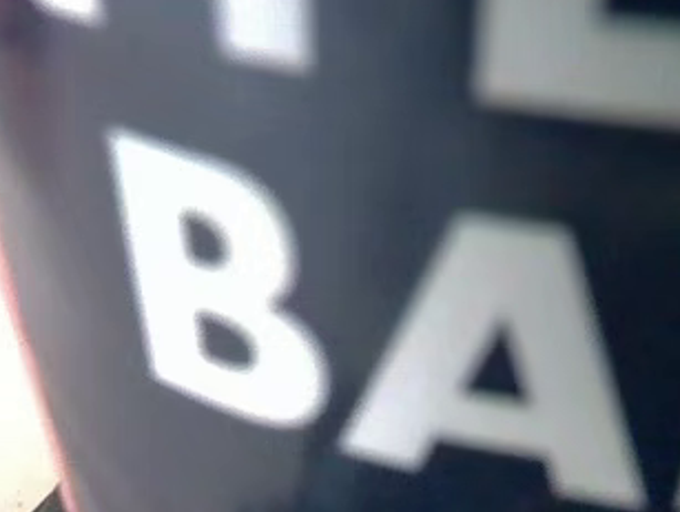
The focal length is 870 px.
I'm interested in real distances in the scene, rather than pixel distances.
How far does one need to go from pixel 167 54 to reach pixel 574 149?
0.059 feet

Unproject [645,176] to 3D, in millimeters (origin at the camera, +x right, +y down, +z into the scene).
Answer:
(13, -3, 35)

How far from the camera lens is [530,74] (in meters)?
0.035

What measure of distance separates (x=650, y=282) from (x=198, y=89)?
0.022 m

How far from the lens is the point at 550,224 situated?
3.7 centimetres

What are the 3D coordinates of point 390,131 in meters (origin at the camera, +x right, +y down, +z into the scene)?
(0.002, -0.005, 0.037)

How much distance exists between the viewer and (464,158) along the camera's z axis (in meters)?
0.037

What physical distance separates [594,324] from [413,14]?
0.016 metres

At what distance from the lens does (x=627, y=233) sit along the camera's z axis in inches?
1.43

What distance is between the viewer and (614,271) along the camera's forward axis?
1.46 inches

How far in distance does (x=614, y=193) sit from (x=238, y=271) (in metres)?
0.018

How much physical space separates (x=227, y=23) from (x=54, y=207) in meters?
0.016

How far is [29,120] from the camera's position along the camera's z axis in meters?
0.045

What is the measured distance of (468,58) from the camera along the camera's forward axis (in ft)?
0.115

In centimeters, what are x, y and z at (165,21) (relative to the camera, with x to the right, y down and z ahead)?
(-0.7, -1.0, 3.9)

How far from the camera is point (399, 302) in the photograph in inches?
1.61

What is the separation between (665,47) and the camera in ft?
0.108
